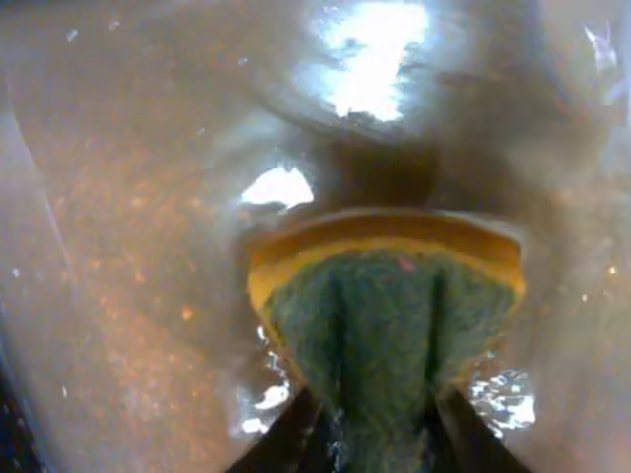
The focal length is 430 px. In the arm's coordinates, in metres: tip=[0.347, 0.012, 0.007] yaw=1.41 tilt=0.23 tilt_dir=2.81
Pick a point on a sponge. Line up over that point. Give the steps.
Sponge: at (383, 327)
Spot straight below the gripper: (377, 391)
Gap right in the image: about 0.001 m
Gap up in the image: about 0.021 m
Image right, in the arm's axes = (cos(yaw), sin(yaw)) = (cos(1.41), sin(1.41)) = (0.160, 0.987)
Image up, in the arm's axes = (-sin(yaw), cos(yaw)) = (-0.987, 0.160)
Move = gap right * image right + gap up * image up = 0.001 * (0.160, 0.987) + 0.021 * (-0.987, 0.160) = (-0.021, 0.004) m
New position = tip + move = (0.347, 0.012) + (-0.021, 0.004) = (0.326, 0.016) m
Distance to move = sqrt((-0.021)^2 + 0.004^2) = 0.021 m
Lined up before moving (within 0.02 m)? 0.021 >= 0.02, so no
